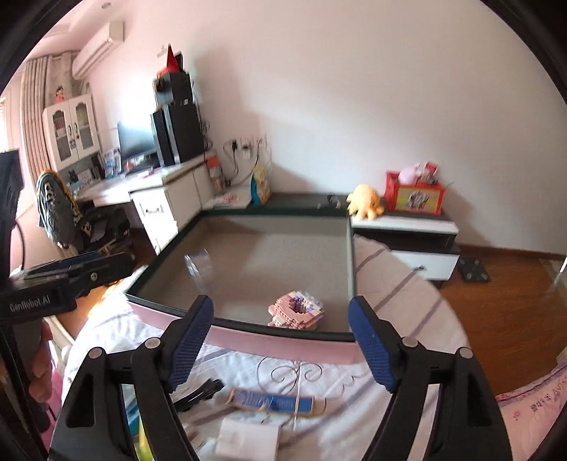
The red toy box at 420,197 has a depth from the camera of 98.8 cm.
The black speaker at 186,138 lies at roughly 110.3 cm from the camera.
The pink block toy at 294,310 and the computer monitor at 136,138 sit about 172.0 cm from each other.
